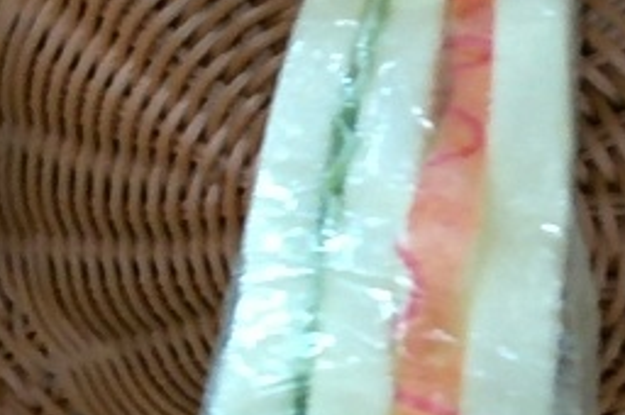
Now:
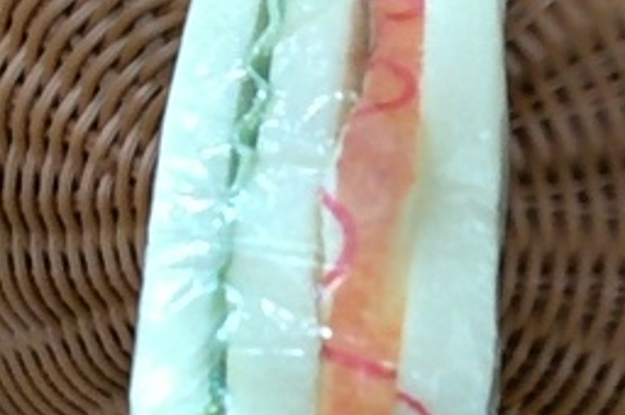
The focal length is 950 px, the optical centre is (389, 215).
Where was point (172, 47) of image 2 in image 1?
[278, 61]
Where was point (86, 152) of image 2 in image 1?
[194, 162]
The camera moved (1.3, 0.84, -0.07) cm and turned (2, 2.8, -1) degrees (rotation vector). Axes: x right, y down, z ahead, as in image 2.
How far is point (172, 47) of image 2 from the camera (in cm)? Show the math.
Same point in image 1: (278, 61)
Lens distortion: small
With the camera's turn undone = (278, 61) rotated by (-2, -2.8, 1) degrees = (234, 92)
Disparity in x = 234 - 172 = 62 px
Pixels from centre = 234 - 389 = -155 px
Depth = (focal length * move right - pixels from centre * move ahead) / disparity = (950 * 1.3 - (-155) * (-0.07)) / 62 = (1235 - 10.85) / 62 = 1224.15 / 62 = 19.7 cm
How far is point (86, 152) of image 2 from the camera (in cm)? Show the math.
Same point in image 1: (194, 162)
Lens distortion: small
With the camera's turn undone = (194, 162) rotated by (-2, -2.8, 1) degrees = (146, 191)
Disparity in x = 146 - 86 = 60 px
Pixels from centre = 146 - 389 = -243 px
Depth = (focal length * move right - pixels from centre * move ahead) / disparity = (950 * 1.3 - (-243) * (-0.07)) / 60 = (1235 - 17.01) / 60 = 1217.99 / 60 = 20.3 cm
